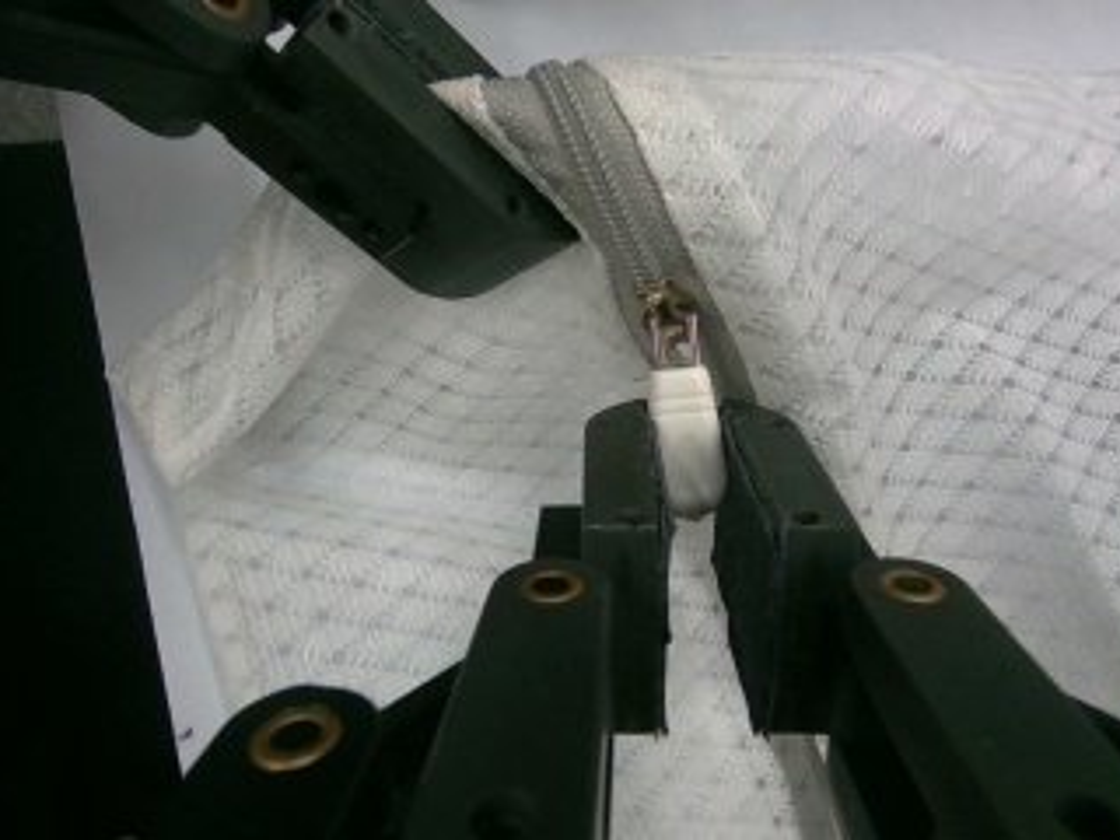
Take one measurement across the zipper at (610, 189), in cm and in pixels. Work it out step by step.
Real size: about 4.1 cm
Endpoints: (549, 64), (695, 362)
Size in the image = sqrt((695 - 549)^2 + (362 - 64)^2) = 332 px
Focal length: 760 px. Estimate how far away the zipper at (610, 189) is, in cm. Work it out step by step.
Distance = focal length * real size / size in the image = 760 * 4.1 / 332 = 9.4 cm
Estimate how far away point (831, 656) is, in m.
0.073
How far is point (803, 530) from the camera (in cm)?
6.9
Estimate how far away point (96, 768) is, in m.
0.113
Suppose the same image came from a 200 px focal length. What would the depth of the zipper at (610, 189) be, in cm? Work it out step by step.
Distance = focal length * real size / size in the image = 200 * 4.1 / 332 = 2.5 cm
